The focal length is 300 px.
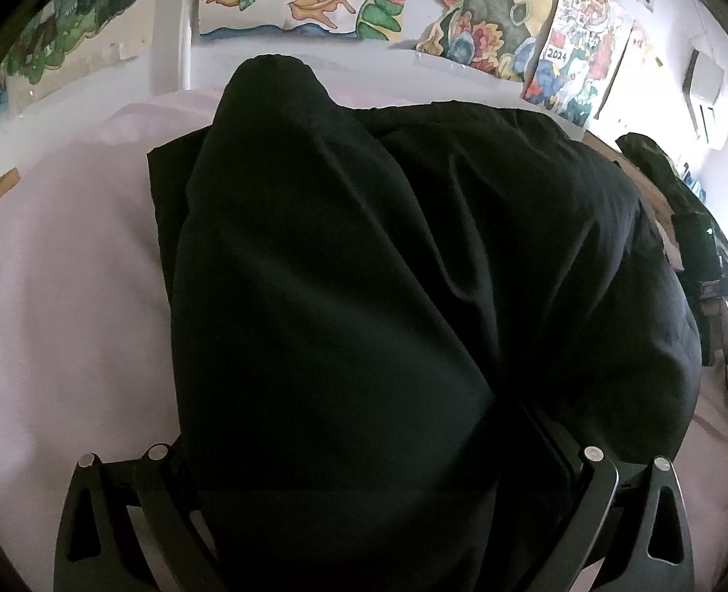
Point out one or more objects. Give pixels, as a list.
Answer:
- air conditioner (705, 91)
- pale pink bed sheet (72, 291)
- large black garment (371, 265)

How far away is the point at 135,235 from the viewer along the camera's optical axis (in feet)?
0.357

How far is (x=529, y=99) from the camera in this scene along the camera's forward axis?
40.9 cm

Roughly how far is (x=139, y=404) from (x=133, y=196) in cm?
11.0

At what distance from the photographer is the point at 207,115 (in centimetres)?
18.0

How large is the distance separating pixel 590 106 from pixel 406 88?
50.8 cm

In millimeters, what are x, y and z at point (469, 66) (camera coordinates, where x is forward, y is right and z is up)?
(341, 162, 364)

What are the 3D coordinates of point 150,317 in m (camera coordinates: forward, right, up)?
(0.097, -0.086, -0.008)

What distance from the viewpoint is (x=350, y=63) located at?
0.302m

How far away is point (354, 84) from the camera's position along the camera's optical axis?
32.9 cm

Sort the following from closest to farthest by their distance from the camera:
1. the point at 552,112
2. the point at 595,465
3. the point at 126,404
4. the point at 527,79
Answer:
the point at 595,465 < the point at 126,404 < the point at 527,79 < the point at 552,112

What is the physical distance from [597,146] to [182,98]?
2.429 ft

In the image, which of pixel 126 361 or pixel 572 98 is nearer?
pixel 126 361

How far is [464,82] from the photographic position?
1.194 feet

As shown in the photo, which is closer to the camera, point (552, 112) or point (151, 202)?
point (151, 202)

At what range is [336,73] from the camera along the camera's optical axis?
30.9 cm

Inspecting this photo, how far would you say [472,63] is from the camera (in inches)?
13.32

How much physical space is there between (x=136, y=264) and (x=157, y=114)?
6.69 inches
